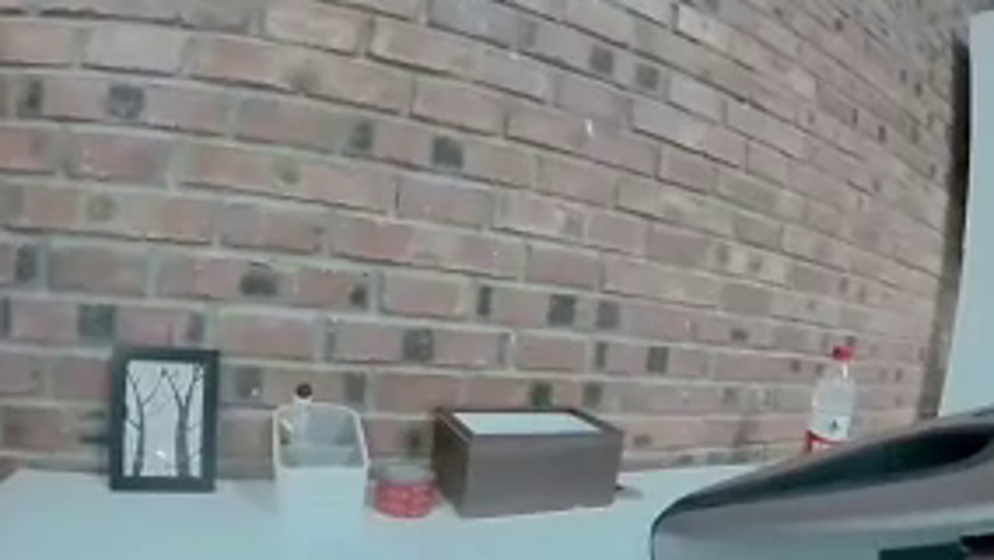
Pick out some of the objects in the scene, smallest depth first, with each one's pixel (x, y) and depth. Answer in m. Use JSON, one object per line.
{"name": "black picture frame", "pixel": [169, 390], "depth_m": 0.488}
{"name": "white container", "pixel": [320, 460], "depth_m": 0.529}
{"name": "brown tissue box", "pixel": [484, 460], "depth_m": 0.545}
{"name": "clear plastic bottle", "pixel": [831, 414], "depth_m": 0.759}

